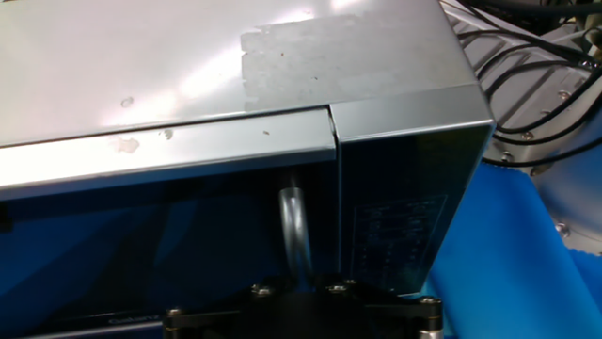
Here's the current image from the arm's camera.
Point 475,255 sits 425 mm from the camera.
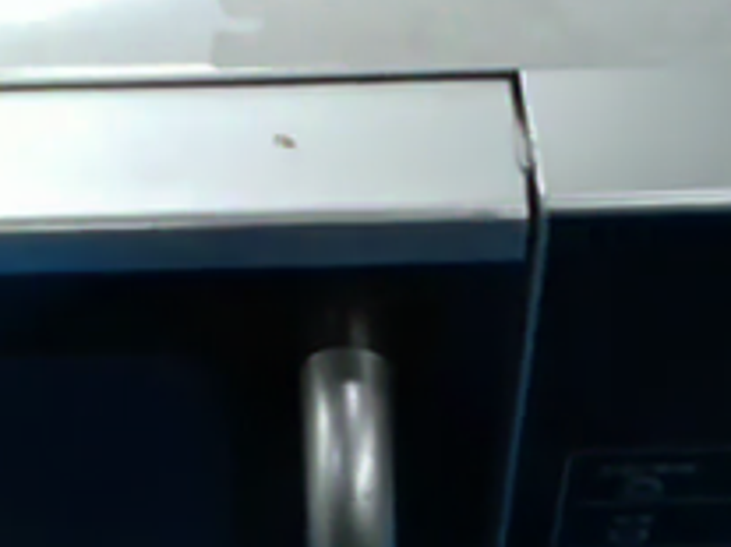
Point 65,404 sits 241 mm from the camera.
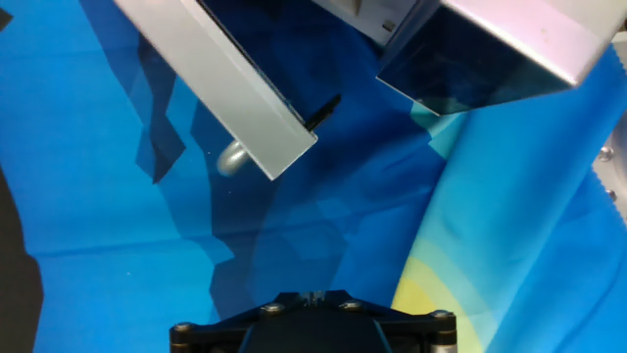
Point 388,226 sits 462 mm from the camera.
